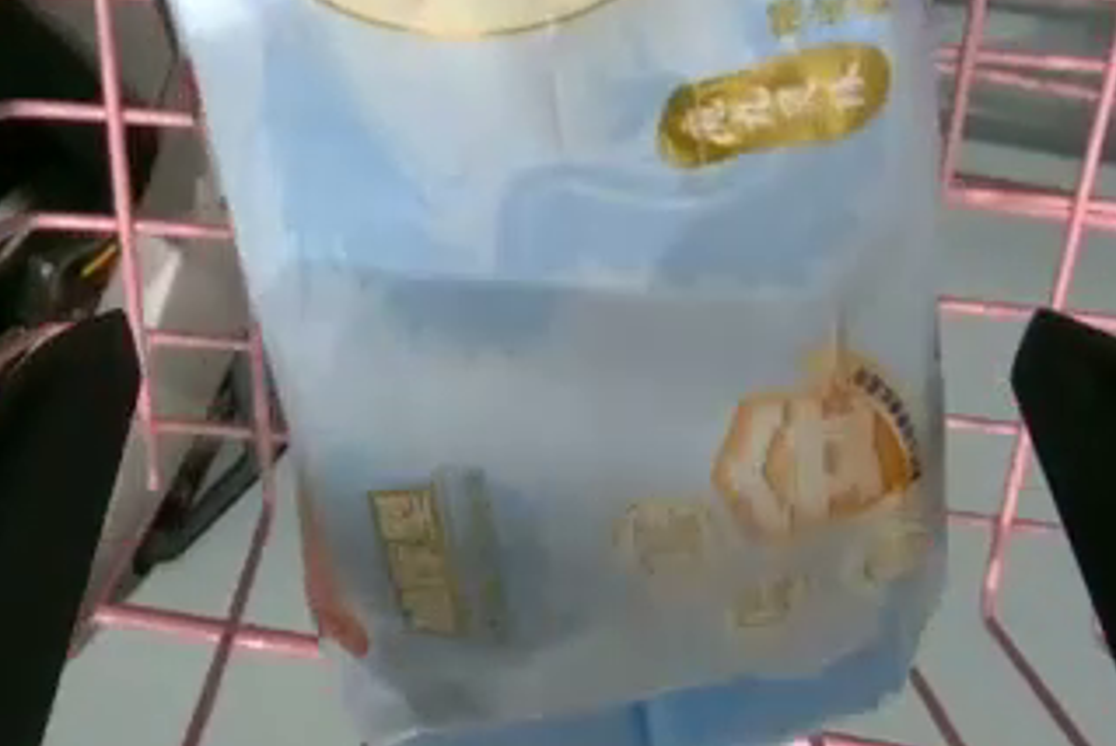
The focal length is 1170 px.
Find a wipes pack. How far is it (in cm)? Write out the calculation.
Location: (558, 362)
Edges: (245, 281), (931, 277)
Span in the image = sqrt((931 - 245)^2 + (281 - 277)^2) = 686 px
Physical span: about 6.5 cm
Depth = focal length * physical span / span in the image = 1170 * 6.5 / 686 = 11.1 cm
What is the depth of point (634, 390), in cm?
11.0
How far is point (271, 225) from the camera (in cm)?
10.9
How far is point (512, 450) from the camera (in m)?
0.11
